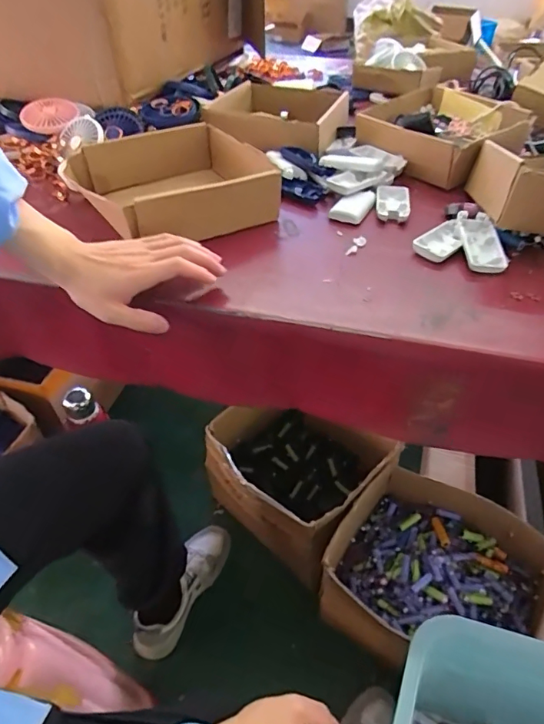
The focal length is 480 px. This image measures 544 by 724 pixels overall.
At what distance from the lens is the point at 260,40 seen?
44.25 inches

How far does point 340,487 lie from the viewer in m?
1.054

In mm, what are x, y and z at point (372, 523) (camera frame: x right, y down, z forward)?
(207, 333, 971)

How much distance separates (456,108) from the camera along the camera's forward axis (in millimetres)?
819

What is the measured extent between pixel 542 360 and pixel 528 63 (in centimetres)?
92.1

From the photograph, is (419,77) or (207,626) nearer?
(419,77)

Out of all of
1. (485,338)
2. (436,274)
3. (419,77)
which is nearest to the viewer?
(485,338)

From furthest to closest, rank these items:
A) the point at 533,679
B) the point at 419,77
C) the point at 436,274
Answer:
the point at 419,77 → the point at 533,679 → the point at 436,274

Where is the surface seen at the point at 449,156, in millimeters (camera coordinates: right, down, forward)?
(264, -304, 697)

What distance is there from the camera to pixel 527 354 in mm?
454

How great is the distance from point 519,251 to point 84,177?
0.580 m

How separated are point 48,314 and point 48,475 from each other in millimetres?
219

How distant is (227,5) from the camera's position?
103.6cm

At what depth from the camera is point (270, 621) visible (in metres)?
1.240

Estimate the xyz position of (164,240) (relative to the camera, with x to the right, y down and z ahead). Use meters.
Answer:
(-0.110, -0.126, 0.509)

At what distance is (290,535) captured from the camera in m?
0.900

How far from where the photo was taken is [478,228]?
583 mm

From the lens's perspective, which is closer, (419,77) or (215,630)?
(419,77)

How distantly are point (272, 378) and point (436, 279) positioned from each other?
22.4 centimetres

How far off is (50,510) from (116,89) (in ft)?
2.176

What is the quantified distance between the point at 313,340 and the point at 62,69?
0.695 meters

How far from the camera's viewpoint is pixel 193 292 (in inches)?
20.12

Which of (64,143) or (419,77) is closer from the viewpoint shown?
(64,143)
